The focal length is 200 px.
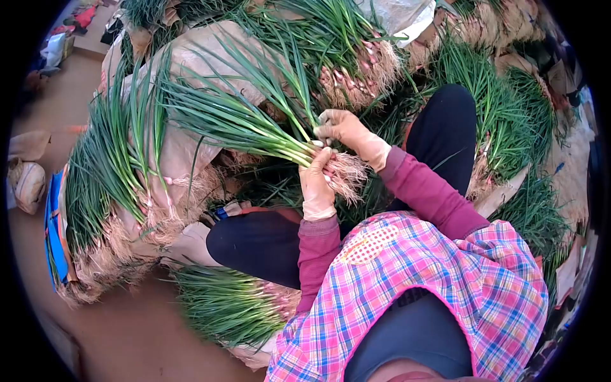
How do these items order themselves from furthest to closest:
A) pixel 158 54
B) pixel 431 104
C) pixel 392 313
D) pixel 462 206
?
1. pixel 158 54
2. pixel 431 104
3. pixel 462 206
4. pixel 392 313

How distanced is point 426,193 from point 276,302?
0.564 metres

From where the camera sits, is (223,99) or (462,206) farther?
(223,99)

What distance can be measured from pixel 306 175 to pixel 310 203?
0.179 feet

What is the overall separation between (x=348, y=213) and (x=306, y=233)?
28.5 centimetres

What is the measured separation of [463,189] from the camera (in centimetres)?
38.7

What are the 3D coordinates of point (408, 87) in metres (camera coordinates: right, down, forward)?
(0.372, -0.357, 0.575)

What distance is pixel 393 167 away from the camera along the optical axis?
338 millimetres

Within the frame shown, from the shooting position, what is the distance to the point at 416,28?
1.127 ft

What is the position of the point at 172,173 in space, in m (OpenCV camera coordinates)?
(-0.340, -0.030, 0.415)

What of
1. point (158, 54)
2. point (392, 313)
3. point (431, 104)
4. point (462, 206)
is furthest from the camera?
point (158, 54)

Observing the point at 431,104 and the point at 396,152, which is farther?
the point at 431,104

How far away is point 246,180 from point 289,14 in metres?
0.568

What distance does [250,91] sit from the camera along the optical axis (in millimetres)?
426

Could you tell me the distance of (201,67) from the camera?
0.420 m

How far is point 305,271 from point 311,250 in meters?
0.053

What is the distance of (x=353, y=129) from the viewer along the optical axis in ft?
1.169

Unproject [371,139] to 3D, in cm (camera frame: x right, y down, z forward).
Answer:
(12.3, -8.6, 34.5)

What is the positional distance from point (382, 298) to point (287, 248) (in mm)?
224

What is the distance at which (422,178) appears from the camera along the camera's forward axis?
0.323 meters

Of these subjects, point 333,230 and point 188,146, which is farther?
point 188,146

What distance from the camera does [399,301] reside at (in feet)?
0.652

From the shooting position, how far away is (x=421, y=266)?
0.203m
